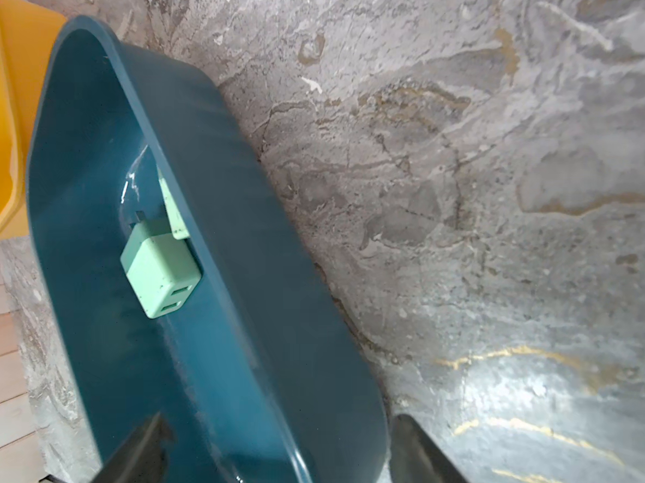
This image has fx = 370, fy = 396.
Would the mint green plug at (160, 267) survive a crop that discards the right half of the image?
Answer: yes
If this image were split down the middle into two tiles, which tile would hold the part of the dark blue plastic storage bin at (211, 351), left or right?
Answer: left
